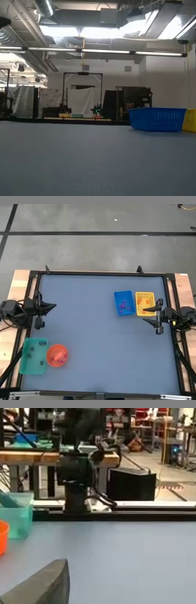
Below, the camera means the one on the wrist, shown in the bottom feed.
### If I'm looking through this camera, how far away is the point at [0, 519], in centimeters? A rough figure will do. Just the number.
63

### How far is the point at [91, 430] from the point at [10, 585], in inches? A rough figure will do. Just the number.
12

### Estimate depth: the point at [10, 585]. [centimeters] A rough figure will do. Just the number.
45

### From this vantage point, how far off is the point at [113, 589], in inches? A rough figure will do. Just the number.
18

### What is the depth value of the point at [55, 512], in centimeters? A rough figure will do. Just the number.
75

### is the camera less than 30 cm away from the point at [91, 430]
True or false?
false

